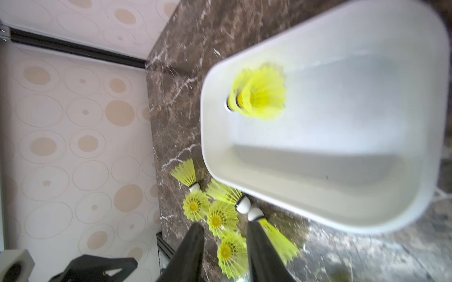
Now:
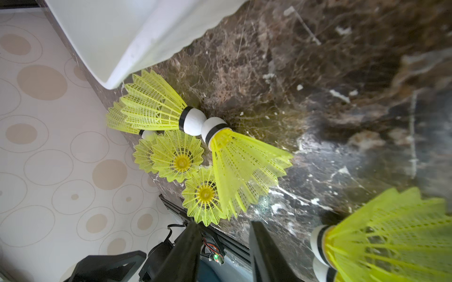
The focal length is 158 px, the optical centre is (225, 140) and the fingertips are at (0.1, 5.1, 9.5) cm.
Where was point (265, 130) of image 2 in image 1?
[286, 229]
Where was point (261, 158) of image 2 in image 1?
[280, 245]
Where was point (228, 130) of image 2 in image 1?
[266, 221]
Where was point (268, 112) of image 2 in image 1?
[290, 222]
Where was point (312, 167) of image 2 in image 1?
[308, 262]
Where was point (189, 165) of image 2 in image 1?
[220, 225]
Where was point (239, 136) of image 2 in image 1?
[271, 227]
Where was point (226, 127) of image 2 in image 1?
[264, 218]
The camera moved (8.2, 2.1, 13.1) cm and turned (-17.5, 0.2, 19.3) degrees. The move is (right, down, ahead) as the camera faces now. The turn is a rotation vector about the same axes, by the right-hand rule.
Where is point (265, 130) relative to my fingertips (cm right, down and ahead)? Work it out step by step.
In image 1: (286, 229)
Lens distortion: small
With the camera's turn undone = (286, 229) rotated by (17.5, -0.2, -19.3) degrees = (296, 152)
Shift in x = 296 - 265 = 31 px
Pixels from centre = 296 - 225 = 71 px
Depth = (focal length × move right - pixels from centre × move ahead) / shift = (158 × 8.2 - 71 × 13.1) / 31 = (1295.6 - 930.1) / 31 = 365.5 / 31 = 11.8 cm
Right of the camera = (x - centre x) × depth / focal length = (265 - 225) × 11.8 / 158 = 3.0 cm
Down from the camera = (y - centre y) × depth / focal length = (130 - 140) × 11.8 / 158 = -0.7 cm
From the fingertips = (right, down, depth) - fingertips = (3.0, -0.7, 11.8) - (0.1, 5.1, 9.5) = (2.9, -5.8, 2.3) cm
Between the fingers? no
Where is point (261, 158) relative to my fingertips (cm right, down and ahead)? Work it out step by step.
In image 1: (280, 245)
Lens distortion: small
With the camera's turn undone = (280, 245) rotated by (17.5, -0.2, -19.3) degrees = (293, 166)
Shift in x = 293 - 261 = 32 px
Pixels from centre = 293 - 225 = 68 px
Depth = (focal length × move right - pixels from centre × move ahead) / shift = (158 × 8.2 - 68 × 13.1) / 32 = (1295.6 - 890.8) / 32 = 404.8 / 32 = 12.7 cm
Right of the camera ≈ 3.0 cm
Down from the camera ≈ 1.3 cm
From the fingertips = (right, down, depth) - fingertips = (3.0, 1.3, 12.7) - (0.1, 5.1, 9.5) = (2.9, -3.8, 3.2) cm
Between the fingers? no
